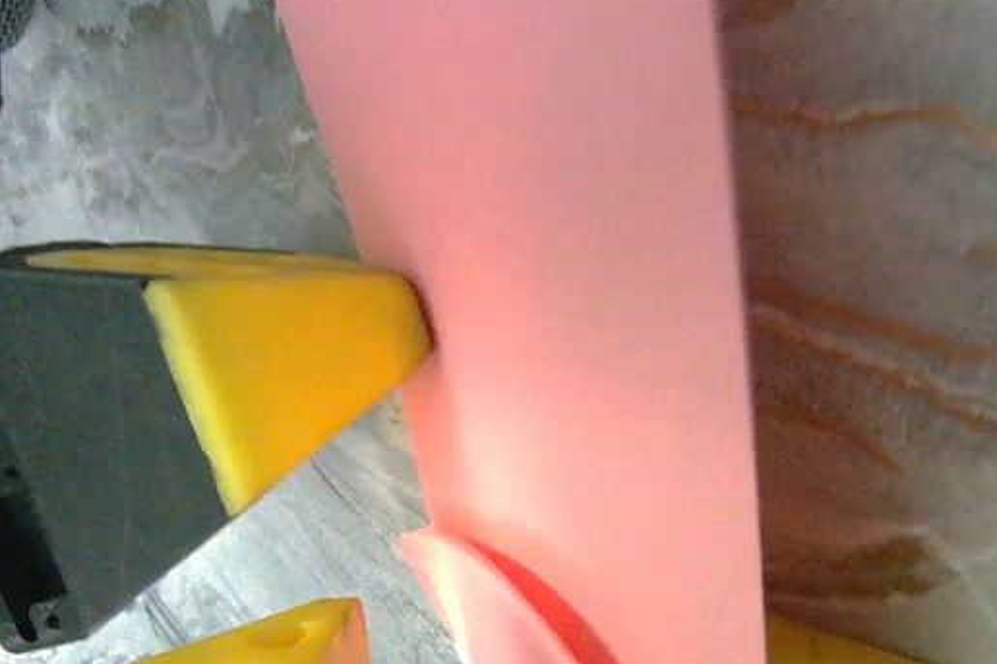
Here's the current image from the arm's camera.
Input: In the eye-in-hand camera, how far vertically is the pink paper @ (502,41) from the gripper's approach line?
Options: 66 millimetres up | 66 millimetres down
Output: 66 millimetres up
